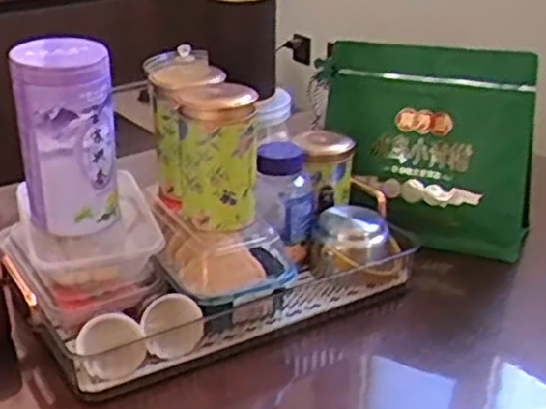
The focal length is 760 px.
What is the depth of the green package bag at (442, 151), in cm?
83.5
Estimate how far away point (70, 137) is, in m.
0.627
